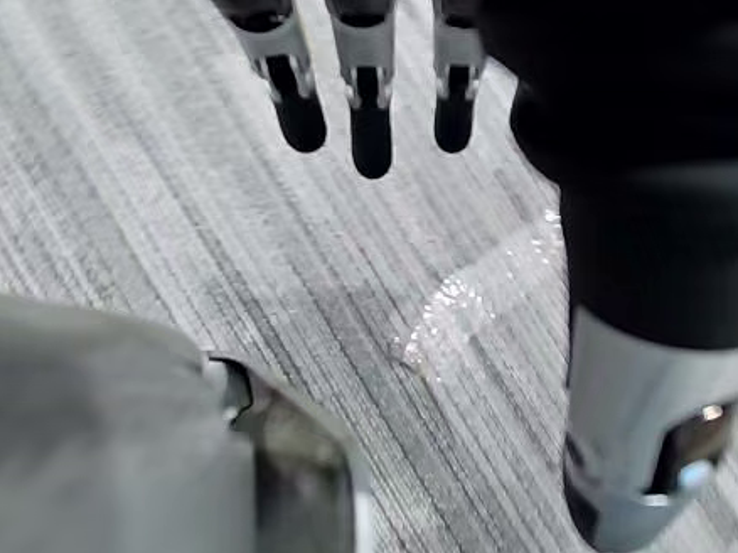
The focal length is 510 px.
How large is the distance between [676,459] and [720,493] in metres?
0.54

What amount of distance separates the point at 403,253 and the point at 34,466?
30.2 centimetres

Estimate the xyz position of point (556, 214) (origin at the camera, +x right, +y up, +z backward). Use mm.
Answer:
(189, 62, -492)

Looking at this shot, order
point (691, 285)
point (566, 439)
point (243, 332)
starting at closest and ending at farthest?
1. point (691, 285)
2. point (566, 439)
3. point (243, 332)

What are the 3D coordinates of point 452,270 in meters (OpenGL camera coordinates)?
(0.075, 0.006, -0.445)

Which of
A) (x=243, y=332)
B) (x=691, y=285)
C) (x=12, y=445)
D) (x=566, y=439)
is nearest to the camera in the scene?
(x=691, y=285)

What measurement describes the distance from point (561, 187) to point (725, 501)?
22.50 inches

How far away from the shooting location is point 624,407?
0.06m

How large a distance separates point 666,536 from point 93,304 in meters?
0.51

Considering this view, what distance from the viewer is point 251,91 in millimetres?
433

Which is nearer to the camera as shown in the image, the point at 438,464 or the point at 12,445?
the point at 12,445

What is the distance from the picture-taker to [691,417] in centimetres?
6.0

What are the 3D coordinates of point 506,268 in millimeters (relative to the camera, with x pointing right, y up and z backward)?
(128, 7, -461)

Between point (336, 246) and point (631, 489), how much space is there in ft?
1.18

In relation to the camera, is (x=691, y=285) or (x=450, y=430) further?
(x=450, y=430)

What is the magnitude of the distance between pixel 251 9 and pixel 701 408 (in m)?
0.12

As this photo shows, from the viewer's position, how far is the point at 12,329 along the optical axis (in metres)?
0.15

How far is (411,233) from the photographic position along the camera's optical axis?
442mm

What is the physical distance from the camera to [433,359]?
420 mm

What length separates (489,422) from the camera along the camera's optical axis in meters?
0.42

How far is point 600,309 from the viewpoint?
5.8cm

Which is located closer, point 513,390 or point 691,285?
point 691,285

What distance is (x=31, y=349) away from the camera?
15.7cm
